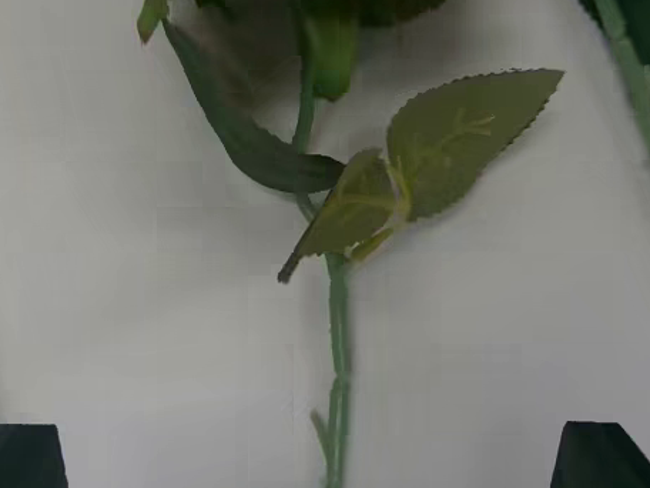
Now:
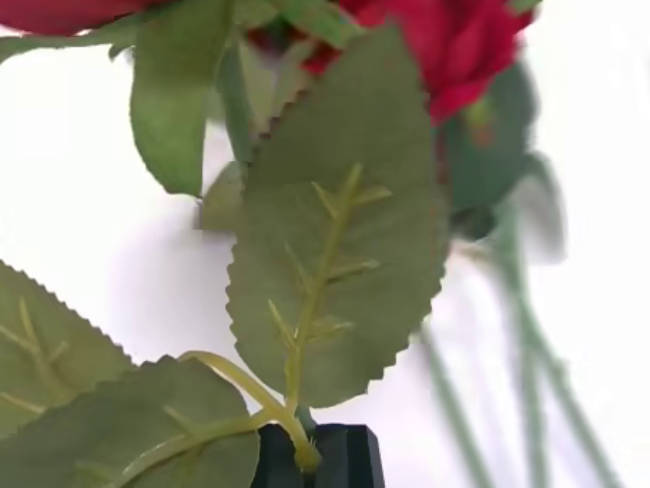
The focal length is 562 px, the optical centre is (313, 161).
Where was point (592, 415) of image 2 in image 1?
out of view
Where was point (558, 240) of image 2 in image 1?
out of view
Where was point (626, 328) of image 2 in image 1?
out of view
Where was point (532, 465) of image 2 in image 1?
out of view
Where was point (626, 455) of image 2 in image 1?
out of view
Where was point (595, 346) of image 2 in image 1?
out of view
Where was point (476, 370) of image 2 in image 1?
out of view
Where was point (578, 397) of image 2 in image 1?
out of view
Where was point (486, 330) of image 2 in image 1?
out of view
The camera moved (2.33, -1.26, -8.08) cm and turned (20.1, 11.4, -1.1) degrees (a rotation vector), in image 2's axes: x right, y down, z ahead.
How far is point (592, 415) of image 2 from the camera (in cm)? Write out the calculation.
Same point in image 1: out of view, so can't triangulate
Depth ≈ 27.0 cm
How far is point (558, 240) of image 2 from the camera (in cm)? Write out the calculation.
Same point in image 1: out of view, so can't triangulate
Depth ≈ 29.5 cm
